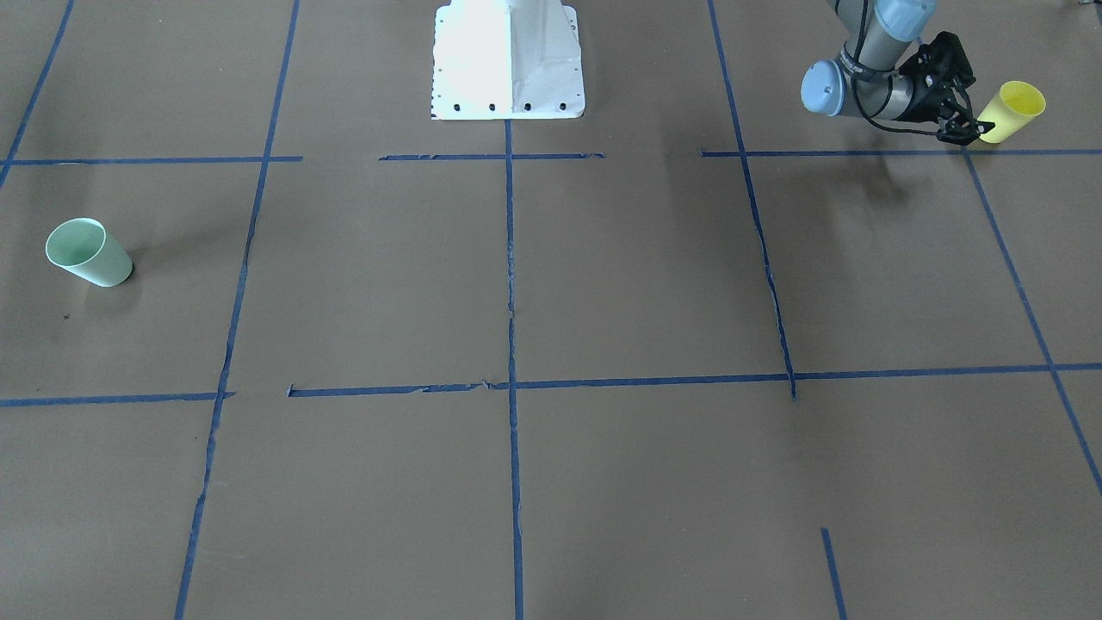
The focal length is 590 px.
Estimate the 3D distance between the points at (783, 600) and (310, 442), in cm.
63.7
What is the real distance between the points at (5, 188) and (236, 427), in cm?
56.8
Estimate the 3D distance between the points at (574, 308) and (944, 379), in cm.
55.3
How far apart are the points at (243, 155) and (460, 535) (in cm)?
69.9
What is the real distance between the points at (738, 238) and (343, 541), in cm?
72.4
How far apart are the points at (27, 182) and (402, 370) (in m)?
0.679
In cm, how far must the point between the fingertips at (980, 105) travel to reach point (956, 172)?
11.0
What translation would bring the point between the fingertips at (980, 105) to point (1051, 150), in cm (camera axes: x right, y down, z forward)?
19.1, 4.9, 8.8
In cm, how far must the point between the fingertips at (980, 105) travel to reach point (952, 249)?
24.1
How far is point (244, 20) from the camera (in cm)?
109.7
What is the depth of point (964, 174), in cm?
102.1
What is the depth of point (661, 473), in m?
0.795
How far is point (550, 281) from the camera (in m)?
0.900
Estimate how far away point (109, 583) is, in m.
0.718
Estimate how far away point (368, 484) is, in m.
0.774
